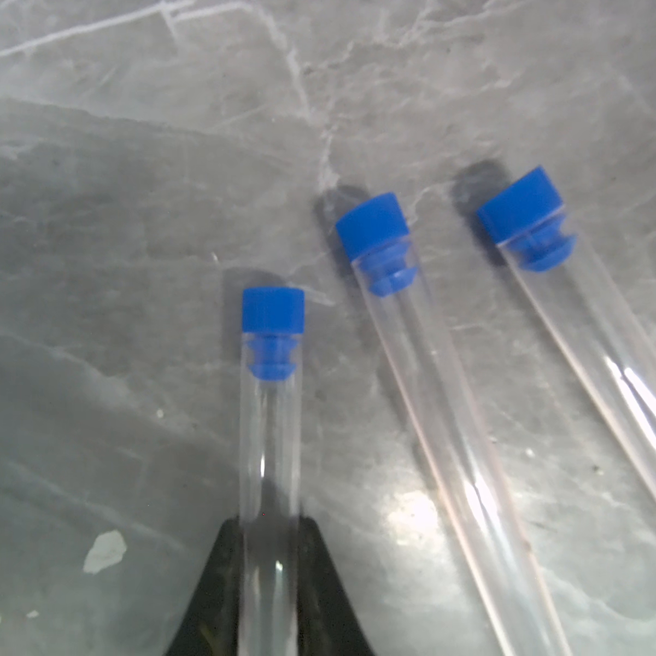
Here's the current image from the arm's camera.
In this image, the depth of the tubes is roughly 3.6in.
The longest visible dimension of the stoppers is 0.8in.
Along the camera's viewing axis, the stoppers is 3.2in out.
